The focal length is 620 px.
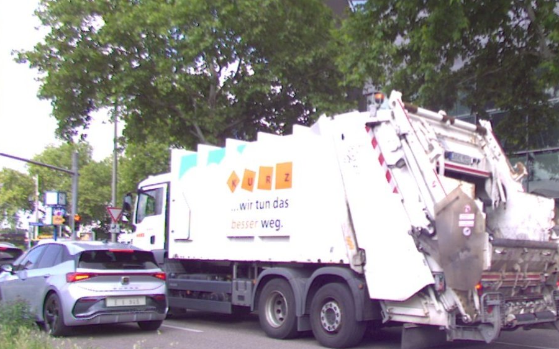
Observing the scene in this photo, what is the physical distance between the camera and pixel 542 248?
21.2 feet

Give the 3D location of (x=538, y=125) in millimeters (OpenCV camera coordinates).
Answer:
(2934, -564, 6746)

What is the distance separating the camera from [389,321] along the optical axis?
8.08 metres

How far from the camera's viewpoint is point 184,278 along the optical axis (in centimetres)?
908

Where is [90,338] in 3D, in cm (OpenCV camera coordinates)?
(-189, 164, 670)

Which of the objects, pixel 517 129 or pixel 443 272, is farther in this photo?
pixel 443 272

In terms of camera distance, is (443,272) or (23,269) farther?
(23,269)

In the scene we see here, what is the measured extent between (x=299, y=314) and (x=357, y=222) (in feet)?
7.35

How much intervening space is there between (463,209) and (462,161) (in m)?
0.59

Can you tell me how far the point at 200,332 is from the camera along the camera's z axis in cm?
902

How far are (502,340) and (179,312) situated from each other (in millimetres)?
4439

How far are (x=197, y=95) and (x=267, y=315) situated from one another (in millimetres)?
16124

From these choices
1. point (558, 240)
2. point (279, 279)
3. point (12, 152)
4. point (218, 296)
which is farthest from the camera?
point (12, 152)

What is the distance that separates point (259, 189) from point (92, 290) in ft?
10.1

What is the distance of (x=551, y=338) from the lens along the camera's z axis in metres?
6.42

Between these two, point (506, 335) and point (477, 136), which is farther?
point (506, 335)

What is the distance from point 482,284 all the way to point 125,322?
15.3 ft

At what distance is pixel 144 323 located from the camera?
858 centimetres

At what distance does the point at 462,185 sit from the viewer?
24.4 ft

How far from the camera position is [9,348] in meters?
6.95

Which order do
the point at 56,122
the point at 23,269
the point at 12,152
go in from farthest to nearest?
1. the point at 12,152
2. the point at 23,269
3. the point at 56,122

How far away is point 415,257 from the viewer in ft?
26.5

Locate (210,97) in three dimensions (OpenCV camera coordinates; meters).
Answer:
(-2.70, -3.05, 27.00)
